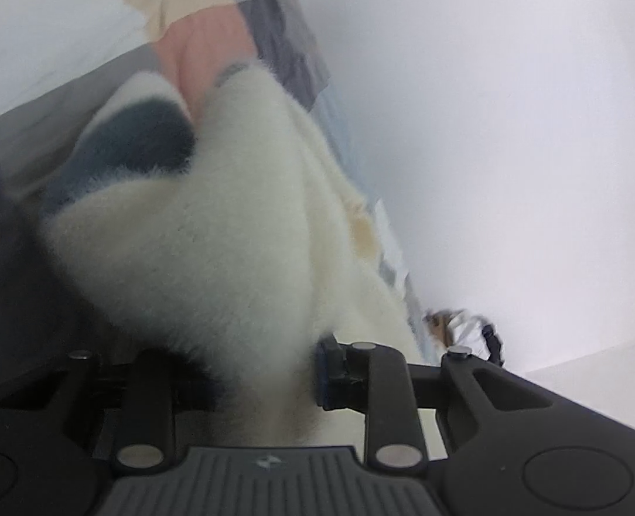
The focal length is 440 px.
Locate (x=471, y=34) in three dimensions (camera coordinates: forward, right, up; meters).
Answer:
(1.094, 0.446, 0.614)

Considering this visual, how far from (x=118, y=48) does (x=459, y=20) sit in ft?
3.637

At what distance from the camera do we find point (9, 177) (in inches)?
6.37

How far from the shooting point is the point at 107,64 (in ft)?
0.779

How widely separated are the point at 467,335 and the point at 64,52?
1.584 metres

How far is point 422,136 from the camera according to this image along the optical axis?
130.1 centimetres

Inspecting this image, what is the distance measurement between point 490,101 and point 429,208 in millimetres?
410

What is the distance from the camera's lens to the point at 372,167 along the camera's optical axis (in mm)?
1382

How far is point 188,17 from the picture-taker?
34.8 cm

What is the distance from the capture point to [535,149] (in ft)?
4.185

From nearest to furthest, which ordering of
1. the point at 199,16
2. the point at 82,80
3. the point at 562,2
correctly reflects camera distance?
the point at 82,80 → the point at 199,16 → the point at 562,2

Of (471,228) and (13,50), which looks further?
(471,228)

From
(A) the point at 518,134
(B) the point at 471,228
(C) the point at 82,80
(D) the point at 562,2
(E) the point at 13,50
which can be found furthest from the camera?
(B) the point at 471,228

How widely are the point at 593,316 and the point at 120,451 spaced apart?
2.002m

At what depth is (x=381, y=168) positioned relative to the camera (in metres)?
1.382

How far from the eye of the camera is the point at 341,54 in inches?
46.60

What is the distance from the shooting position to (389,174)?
139.1 cm

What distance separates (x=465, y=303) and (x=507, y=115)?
0.740 meters

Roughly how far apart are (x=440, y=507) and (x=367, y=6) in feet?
4.152

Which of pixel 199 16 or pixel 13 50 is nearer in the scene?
pixel 13 50

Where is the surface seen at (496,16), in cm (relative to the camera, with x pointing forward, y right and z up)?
(104.9, 51.6, 65.8)

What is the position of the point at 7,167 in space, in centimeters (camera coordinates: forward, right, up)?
(16.1, -13.7, 3.8)
